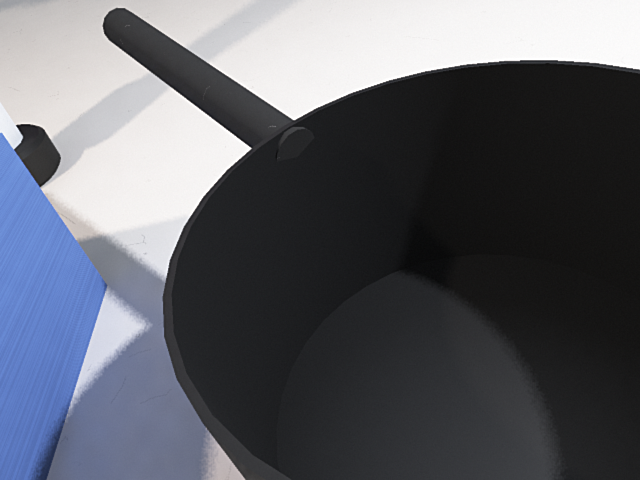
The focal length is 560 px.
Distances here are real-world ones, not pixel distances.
[INFO] distance from the spot at (390, 405) to the spot at (551, 319): 89 millimeters
[INFO] the spot at (391, 66) distance from viewpoint: 521 millimeters
[INFO] deeper object, the spot at (216, 142) vs the spot at (553, 137): the spot at (216, 142)
[INFO] the spot at (390, 405) z-depth: 257 millimeters
[INFO] camera range to the spot at (626, 298): 270 millimeters
[INFO] direct distance the spot at (485, 332)–the spot at (626, 298): 69 millimeters
